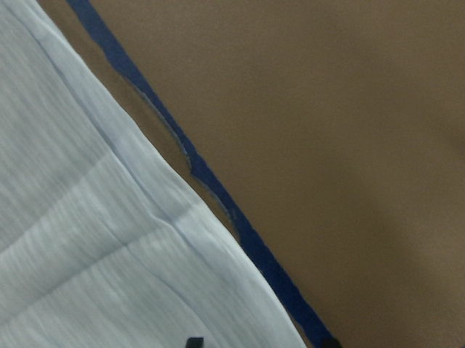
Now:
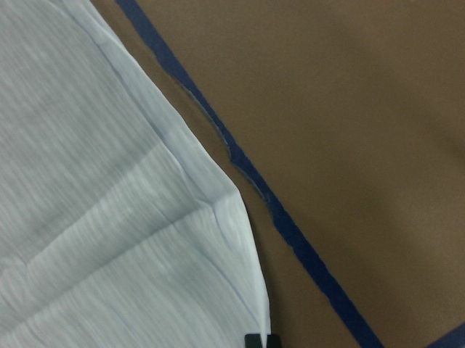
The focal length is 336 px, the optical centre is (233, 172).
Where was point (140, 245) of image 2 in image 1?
[88, 270]
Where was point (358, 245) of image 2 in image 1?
[335, 266]
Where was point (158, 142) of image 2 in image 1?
[108, 151]
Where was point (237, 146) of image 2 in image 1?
[198, 155]
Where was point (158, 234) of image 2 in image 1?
[109, 258]
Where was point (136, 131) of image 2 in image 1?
[83, 139]
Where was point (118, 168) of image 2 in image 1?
[62, 181]
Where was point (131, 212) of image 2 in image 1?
[77, 232]
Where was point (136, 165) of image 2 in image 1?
[82, 178]
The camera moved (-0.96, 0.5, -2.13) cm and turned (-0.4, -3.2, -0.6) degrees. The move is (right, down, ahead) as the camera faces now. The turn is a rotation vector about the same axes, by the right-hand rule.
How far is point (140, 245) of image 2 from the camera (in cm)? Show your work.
Match in image 1: (88, 270)
Lens distortion: small
Without the rotation = (88, 270) rotated by (0.4, 3.2, 0.6) degrees = (109, 264)
Parallax in x = 109 - 140 = -31 px
Pixels from centre = 109 - 233 = -124 px
Depth = (focal length · move right - pixels from centre · move ahead) / parallax = (336 · (-0.96) - (-124) · (-2.13)) / (-31) = (-322.56 - 264.12) / (-31) = -586.68 / (-31) = 18.9 cm
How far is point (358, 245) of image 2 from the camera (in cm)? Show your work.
Match in image 1: (335, 266)
Lens distortion: small
Without the rotation = (335, 266) rotated by (0.4, 3.2, 0.6) degrees = (355, 266)
Parallax in y = 266 - 245 = 21 px
Pixels from centre = 266 - 172 = 94 px
Depth = (focal length · move down - pixels from centre · move ahead) / parallax = (336 · 0.5 - 94 · (-2.13)) / 21 = (168 - (-200.22)) / 21 = 368.22 / 21 = 17.5 cm
